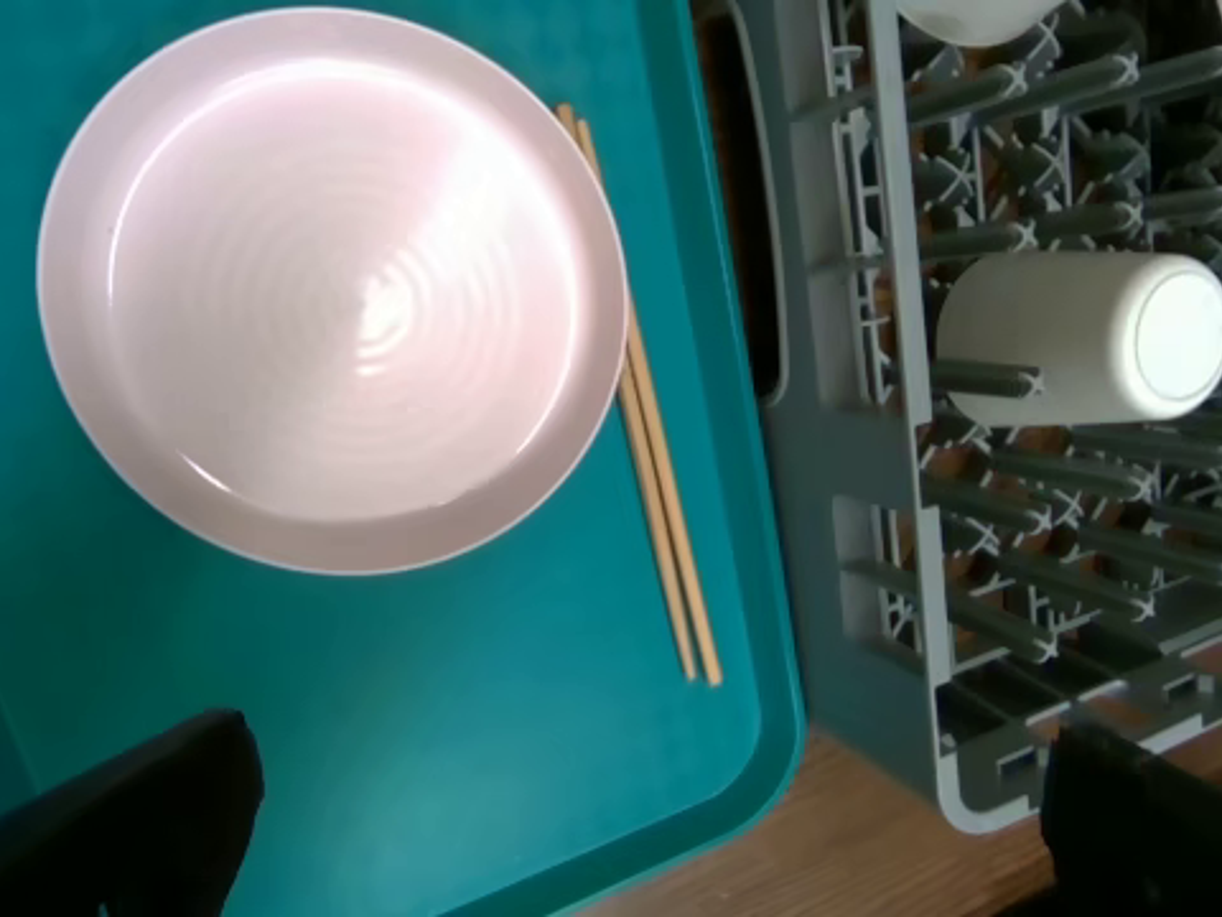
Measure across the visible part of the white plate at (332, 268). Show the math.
Actual size ~ 18.6 cm
Edge pixels: (39, 291), (625, 291)
Size in pixels = 625 - 39 = 586 px
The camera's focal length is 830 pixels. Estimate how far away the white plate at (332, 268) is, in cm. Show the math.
Distance from the camera = focal length * actual size / size in pixels = 830 * 18.6 / 586 = 26.3 cm
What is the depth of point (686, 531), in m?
0.352
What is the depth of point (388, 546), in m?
0.298
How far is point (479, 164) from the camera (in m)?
0.297
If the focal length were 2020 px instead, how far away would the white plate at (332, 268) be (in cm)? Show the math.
Distance from the camera = focal length * actual size / size in pixels = 2020 * 18.6 / 586 = 64.1 cm
